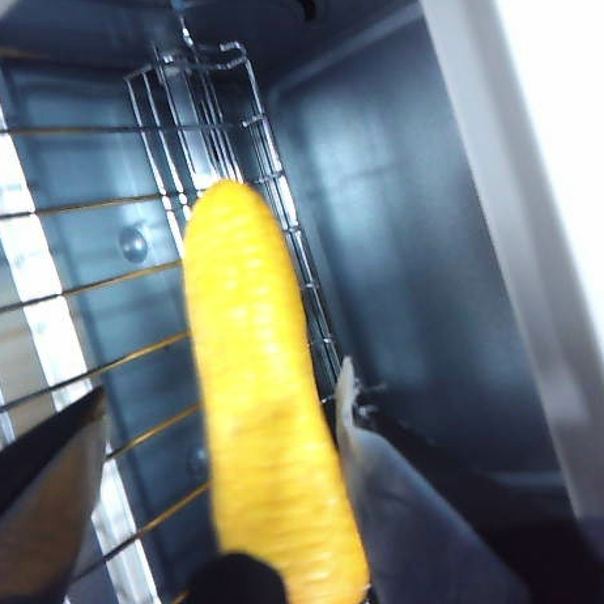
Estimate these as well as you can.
**Question:** Is the corn located at (x=279, y=496) found on the right side of the jaws from the camera's view? Return a boolean.
**Answer:** true

**Question:** Which way in the onboard image, up or down, gets the tool pointing at the corn located at (x=279, y=496)?
**Answer:** Move the hand down.

